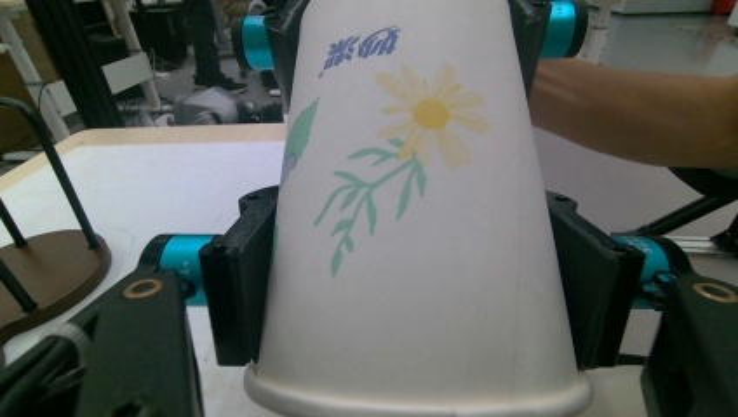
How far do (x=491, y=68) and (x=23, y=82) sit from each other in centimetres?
232.8

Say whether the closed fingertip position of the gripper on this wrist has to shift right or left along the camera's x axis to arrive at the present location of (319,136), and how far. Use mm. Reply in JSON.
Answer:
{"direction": "left", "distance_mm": 20}

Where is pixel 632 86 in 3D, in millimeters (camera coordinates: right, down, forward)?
(200, -93, 285)

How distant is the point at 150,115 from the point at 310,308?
262.3 cm

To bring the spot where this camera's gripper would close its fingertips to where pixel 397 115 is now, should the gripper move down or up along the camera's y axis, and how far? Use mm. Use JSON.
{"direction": "up", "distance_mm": 26}

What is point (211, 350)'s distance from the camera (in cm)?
23.8

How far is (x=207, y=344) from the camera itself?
241 mm

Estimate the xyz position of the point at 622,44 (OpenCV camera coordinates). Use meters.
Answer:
(2.317, -1.510, 3.431)

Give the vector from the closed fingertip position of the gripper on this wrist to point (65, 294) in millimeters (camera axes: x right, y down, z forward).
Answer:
(-225, 53, 152)

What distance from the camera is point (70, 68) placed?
1103 millimetres

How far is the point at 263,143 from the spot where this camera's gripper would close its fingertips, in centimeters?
43.3

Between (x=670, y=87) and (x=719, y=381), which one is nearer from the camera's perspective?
(x=719, y=381)

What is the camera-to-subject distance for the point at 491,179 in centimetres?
7.3

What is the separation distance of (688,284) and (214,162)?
474mm

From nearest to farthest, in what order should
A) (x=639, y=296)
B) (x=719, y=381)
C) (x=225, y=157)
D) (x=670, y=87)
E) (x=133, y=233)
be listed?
(x=719, y=381) < (x=639, y=296) < (x=670, y=87) < (x=133, y=233) < (x=225, y=157)

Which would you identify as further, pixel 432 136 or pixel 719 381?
pixel 432 136

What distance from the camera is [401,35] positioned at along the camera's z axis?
80 millimetres

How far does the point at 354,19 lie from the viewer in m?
0.085

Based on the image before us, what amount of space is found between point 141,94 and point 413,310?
294.5cm

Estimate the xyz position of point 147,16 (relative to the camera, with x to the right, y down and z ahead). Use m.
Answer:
(-1.730, -1.500, 2.916)

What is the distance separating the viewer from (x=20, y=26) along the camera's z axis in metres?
1.670

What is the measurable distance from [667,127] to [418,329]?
326mm

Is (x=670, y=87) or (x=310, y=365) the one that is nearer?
(x=310, y=365)

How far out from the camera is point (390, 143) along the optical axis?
74 mm

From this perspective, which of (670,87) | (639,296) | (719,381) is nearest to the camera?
(719,381)

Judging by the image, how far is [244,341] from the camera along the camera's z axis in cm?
7.7

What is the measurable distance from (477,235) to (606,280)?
1.06 inches
